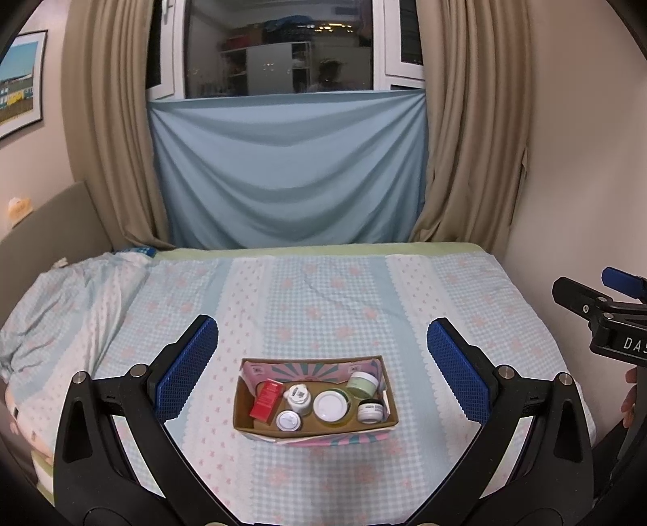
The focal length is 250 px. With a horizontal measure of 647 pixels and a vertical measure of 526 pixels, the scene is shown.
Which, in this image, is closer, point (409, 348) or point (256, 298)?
point (409, 348)

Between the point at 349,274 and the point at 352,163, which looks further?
the point at 352,163

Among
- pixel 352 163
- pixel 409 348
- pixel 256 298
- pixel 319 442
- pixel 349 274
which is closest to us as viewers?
pixel 319 442

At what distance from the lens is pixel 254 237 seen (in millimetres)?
1150

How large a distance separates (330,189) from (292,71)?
554 millimetres

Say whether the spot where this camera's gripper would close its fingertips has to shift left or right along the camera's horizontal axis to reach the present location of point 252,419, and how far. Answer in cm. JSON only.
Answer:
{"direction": "left", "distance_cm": 15.1}

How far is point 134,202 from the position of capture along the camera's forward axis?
2.638 feet

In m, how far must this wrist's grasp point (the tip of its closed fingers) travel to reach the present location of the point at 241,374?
0.42

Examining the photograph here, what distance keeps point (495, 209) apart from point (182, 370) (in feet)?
4.03

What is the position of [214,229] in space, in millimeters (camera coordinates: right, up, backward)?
(-523, 114, -1127)

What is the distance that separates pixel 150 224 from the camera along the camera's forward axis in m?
0.92

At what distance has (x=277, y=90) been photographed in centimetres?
87.9

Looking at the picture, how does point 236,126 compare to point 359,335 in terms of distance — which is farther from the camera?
point 236,126

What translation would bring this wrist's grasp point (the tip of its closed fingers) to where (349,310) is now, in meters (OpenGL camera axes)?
(0.082, -0.136, -0.594)

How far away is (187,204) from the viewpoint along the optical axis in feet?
3.42

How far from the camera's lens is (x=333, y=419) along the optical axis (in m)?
0.41

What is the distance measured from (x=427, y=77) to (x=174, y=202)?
1.22 meters

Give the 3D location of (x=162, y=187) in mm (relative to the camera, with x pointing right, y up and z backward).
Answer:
(-756, 311, -981)

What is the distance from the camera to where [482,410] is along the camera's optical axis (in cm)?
5.7

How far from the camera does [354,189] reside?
41.18 inches

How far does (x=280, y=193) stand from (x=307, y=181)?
0.13m

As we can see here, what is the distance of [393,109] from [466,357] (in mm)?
1042

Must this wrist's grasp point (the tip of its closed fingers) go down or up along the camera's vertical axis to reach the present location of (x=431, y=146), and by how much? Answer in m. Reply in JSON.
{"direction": "up", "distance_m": 0.454}

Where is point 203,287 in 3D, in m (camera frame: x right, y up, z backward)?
(-0.413, -0.117, -0.793)

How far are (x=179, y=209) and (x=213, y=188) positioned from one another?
21.3 cm

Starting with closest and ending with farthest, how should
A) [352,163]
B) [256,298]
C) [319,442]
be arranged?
[319,442] → [256,298] → [352,163]

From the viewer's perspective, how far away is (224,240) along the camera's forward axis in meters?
1.15
